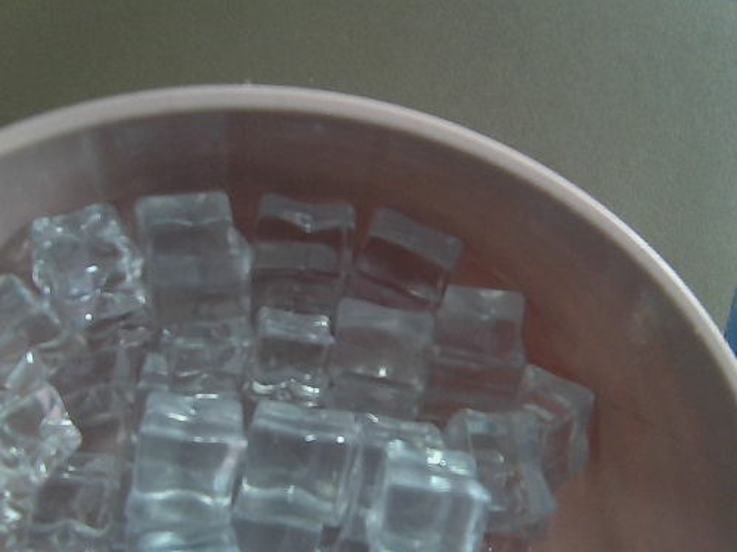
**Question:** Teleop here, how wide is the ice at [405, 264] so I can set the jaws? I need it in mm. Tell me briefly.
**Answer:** I'd put it at 22 mm.

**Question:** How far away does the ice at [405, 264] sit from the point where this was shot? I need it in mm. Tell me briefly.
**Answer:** Roughly 161 mm from the viewpoint.

